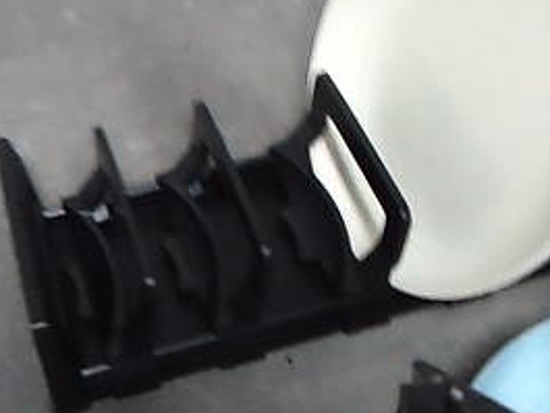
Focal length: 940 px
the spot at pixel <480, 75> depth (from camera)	18.2 in.
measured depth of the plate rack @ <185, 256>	19.3 in.
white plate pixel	<476, 104>
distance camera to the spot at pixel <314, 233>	19.8 in.
